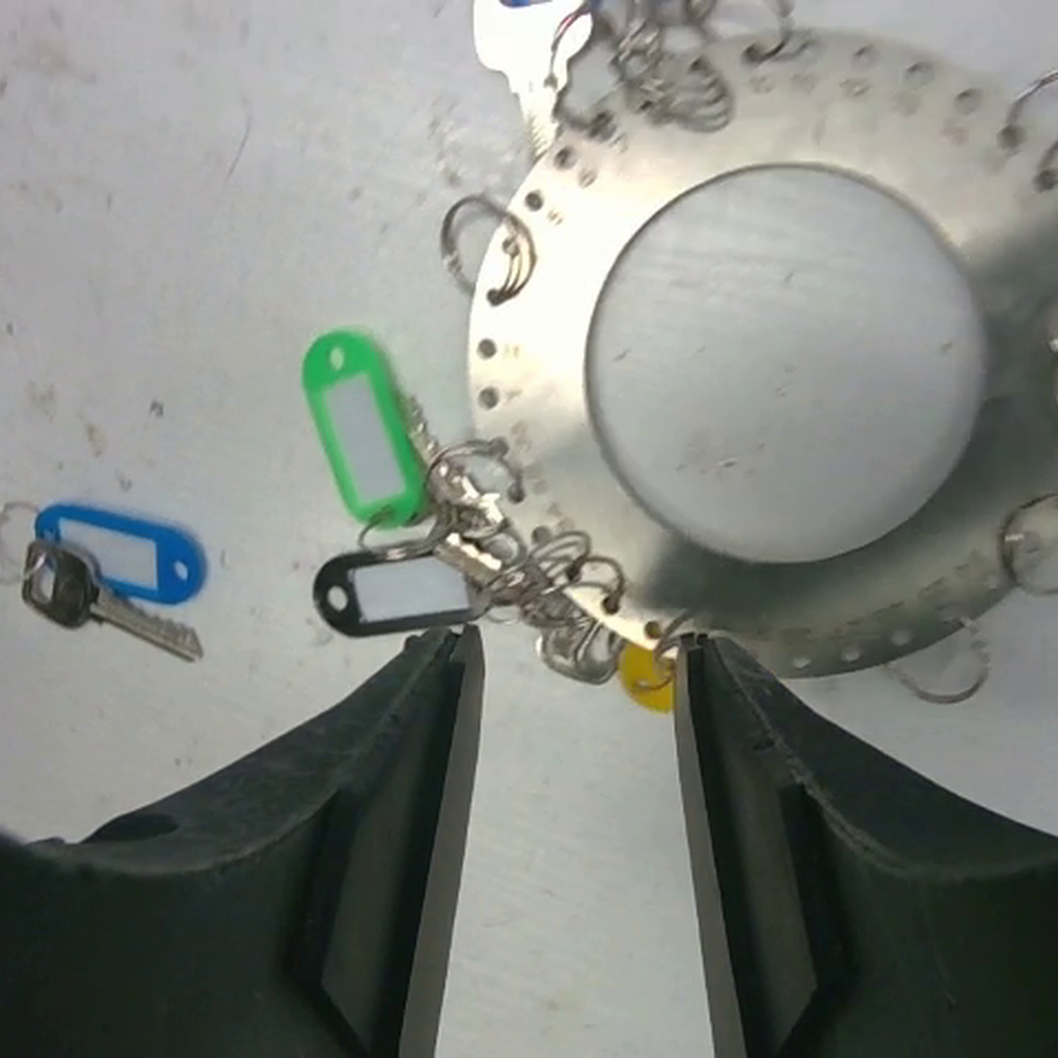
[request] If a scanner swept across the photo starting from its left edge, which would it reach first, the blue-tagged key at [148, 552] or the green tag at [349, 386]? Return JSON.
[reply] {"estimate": "the blue-tagged key"}
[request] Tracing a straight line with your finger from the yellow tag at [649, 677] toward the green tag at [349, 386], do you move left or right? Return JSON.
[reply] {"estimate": "left"}
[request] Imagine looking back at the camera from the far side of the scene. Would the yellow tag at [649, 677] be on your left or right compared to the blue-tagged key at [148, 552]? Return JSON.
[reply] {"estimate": "left"}
